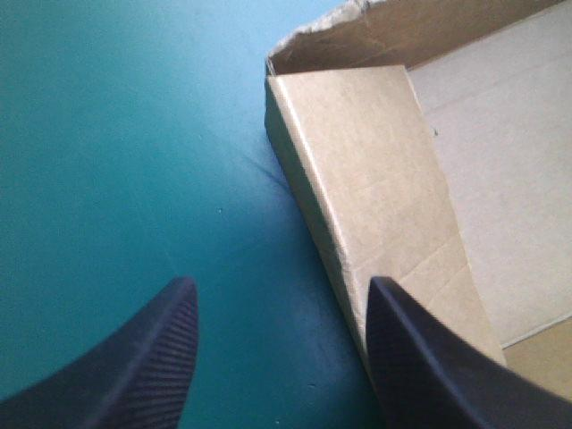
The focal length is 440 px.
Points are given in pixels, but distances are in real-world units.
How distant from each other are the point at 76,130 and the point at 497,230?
278 mm

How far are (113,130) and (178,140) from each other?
1.70 inches

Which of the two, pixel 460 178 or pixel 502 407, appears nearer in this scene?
pixel 502 407

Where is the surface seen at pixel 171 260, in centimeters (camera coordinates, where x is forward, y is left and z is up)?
(28.6, 7.2, -4.4)

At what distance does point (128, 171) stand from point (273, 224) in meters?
0.101

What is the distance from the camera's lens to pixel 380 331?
0.347 feet

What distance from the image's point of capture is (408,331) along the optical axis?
8.8 centimetres

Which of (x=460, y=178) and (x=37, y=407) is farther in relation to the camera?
(x=460, y=178)

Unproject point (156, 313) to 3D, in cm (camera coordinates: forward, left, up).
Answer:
(9.5, 2.7, -2.6)

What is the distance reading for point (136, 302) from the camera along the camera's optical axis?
0.286 m

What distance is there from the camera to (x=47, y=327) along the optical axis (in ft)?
0.943

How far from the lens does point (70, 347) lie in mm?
286

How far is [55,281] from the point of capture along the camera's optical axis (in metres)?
0.288

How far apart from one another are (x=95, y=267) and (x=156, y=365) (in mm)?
225

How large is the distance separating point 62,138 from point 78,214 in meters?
0.051

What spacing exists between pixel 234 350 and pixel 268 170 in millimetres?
118

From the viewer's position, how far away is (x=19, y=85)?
29.4cm

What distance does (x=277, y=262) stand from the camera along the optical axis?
285 mm

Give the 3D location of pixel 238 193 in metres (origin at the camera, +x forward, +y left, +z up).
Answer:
(0.288, 0.029, -0.001)

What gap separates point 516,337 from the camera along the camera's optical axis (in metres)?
0.278

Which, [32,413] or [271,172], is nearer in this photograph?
[32,413]
